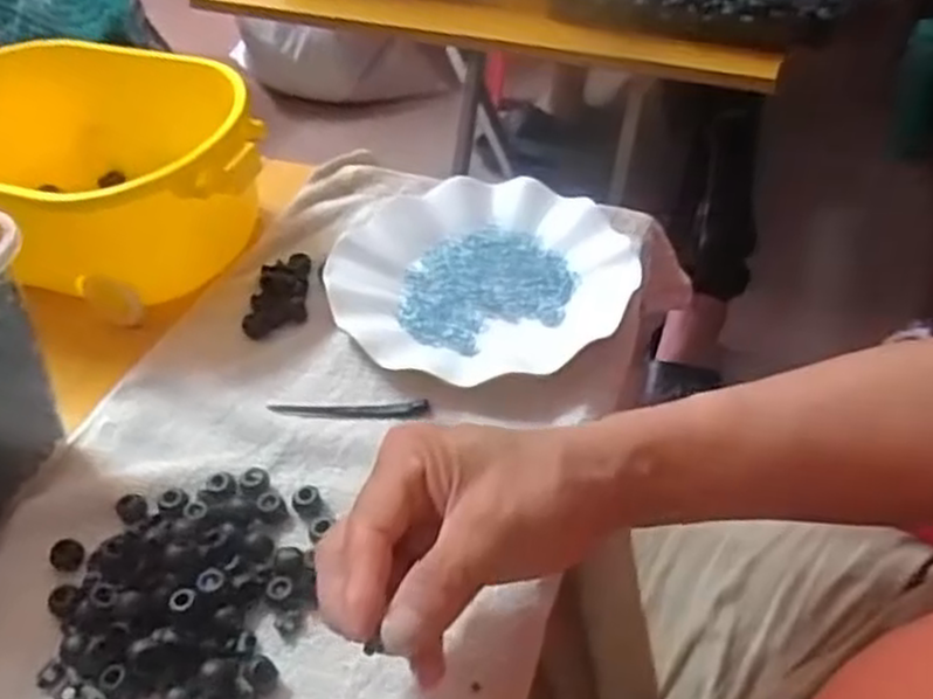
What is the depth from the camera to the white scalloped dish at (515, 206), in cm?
57.4
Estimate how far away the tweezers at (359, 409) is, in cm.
50.4
